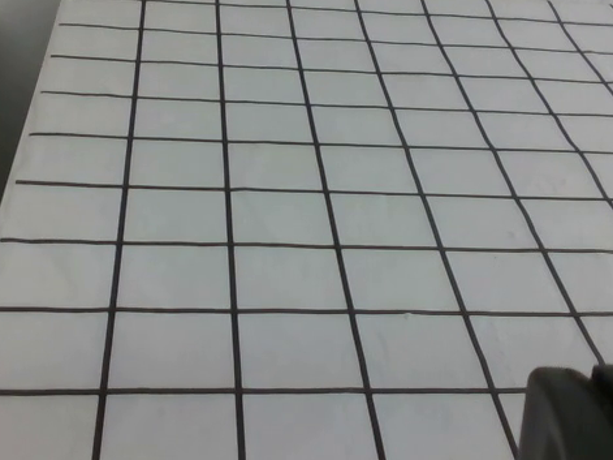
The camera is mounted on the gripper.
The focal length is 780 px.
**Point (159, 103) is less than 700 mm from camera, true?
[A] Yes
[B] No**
[A]

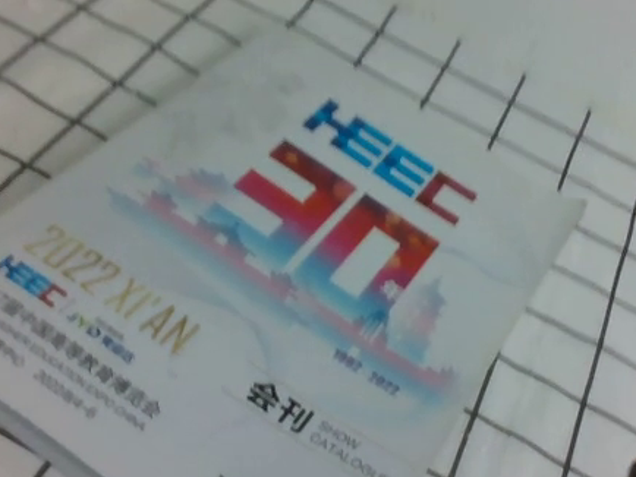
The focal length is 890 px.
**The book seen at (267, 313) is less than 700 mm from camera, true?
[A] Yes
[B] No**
[A]

